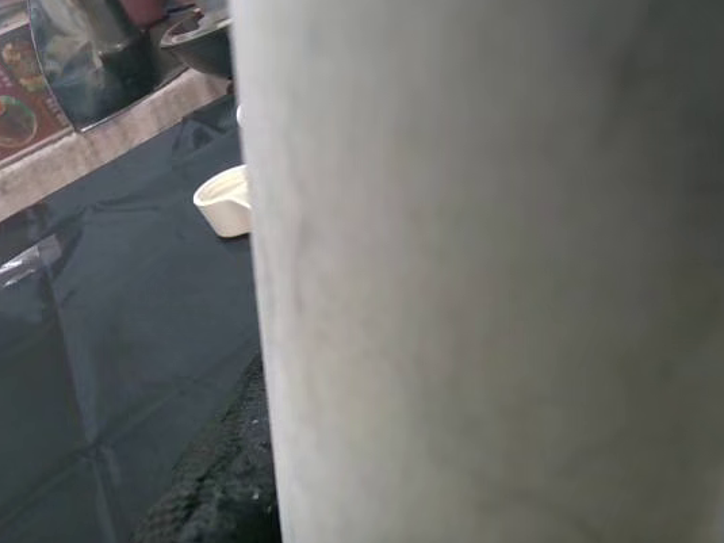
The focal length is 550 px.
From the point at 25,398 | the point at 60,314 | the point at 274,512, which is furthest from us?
the point at 60,314

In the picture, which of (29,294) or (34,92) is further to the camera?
(34,92)

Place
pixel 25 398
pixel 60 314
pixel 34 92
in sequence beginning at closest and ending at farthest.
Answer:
1. pixel 25 398
2. pixel 60 314
3. pixel 34 92

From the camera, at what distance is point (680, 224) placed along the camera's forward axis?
45 millimetres

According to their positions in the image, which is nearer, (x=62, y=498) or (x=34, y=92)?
(x=62, y=498)

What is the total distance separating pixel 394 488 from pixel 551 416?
19 millimetres

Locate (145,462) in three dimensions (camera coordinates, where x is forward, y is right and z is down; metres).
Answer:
(0.292, -0.111, 0.098)

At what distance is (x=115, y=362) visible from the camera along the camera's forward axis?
37.6cm

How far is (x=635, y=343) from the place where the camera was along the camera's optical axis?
4.8 centimetres

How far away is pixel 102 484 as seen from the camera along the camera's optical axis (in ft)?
0.958

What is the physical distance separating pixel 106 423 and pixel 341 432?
0.315 meters

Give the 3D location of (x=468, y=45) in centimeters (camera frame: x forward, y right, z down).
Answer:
(4.3, 0.8, -1.8)

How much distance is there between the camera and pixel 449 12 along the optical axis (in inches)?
1.69

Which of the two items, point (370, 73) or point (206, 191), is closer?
point (370, 73)

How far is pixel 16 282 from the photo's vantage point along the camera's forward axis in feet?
1.828

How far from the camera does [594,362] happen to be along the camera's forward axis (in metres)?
0.049

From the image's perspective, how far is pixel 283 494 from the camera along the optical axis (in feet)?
0.227

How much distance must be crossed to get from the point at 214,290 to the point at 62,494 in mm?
153

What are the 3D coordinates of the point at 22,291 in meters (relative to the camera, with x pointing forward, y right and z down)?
(0.533, -0.315, 0.019)

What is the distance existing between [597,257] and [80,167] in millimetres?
1183

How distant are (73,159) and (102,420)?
2.893ft

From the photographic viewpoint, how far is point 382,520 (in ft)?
0.206
